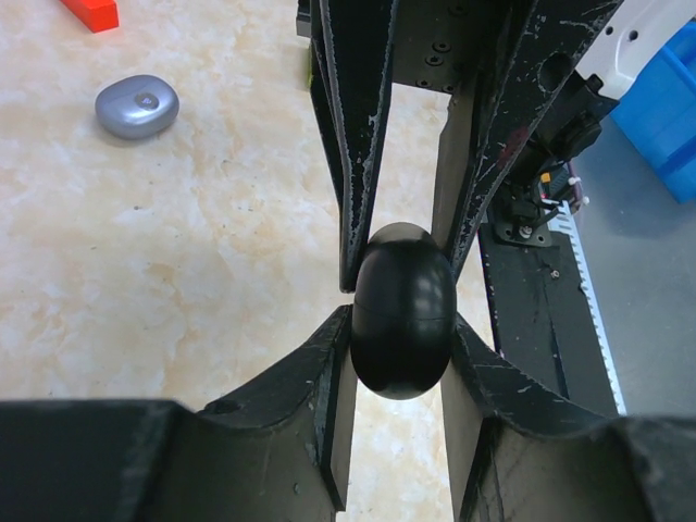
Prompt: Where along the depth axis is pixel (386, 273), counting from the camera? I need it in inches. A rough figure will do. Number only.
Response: 4

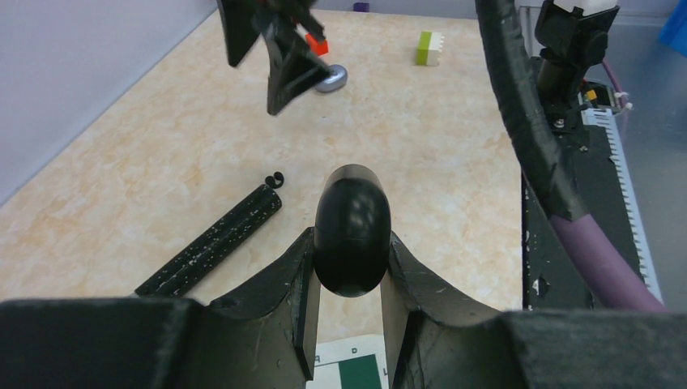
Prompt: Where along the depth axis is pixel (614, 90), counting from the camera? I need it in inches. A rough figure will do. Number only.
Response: 22

